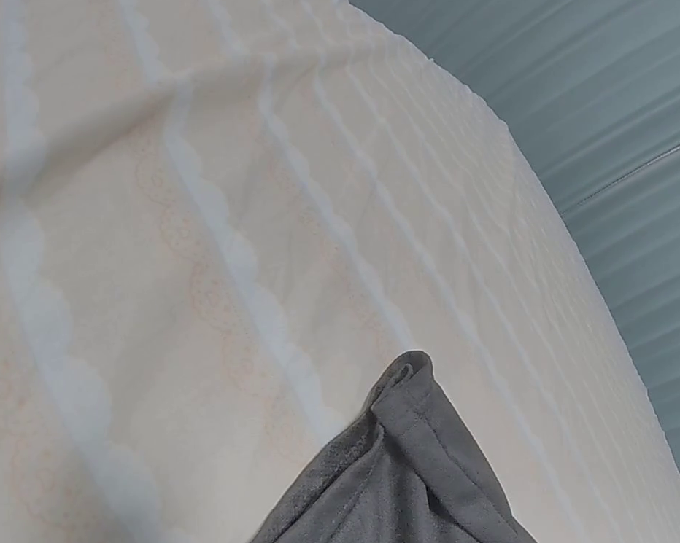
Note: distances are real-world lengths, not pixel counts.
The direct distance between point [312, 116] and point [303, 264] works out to 5.6 inches.
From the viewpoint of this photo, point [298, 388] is 5.9 inches away.
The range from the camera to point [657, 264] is 42.5 inches.
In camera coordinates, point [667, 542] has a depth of 14.7 inches.
